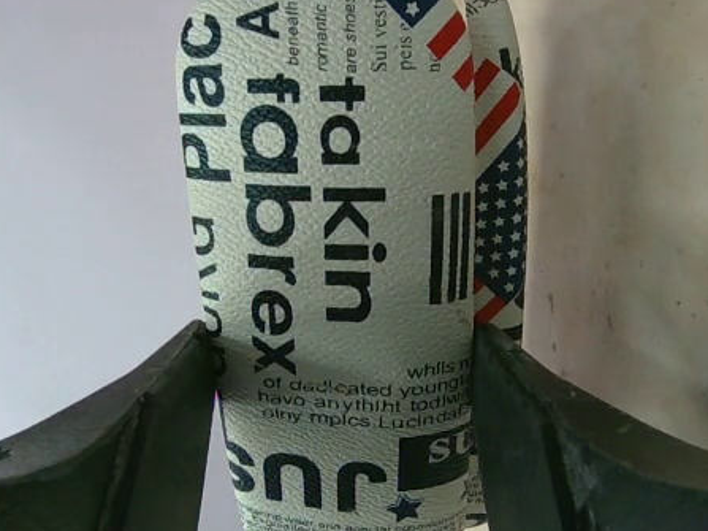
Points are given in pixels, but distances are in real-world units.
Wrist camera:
How far apart, point to point, are the spot at (311,194) and the spot at (513,229)?
Approximately 4.7 cm.

Which is nearer to us in this shot, the spot at (426,214) or the spot at (108,352)?
Looks like the spot at (426,214).

Tell which is farther away: the spot at (247,420) or the spot at (513,229).
That's the spot at (513,229).

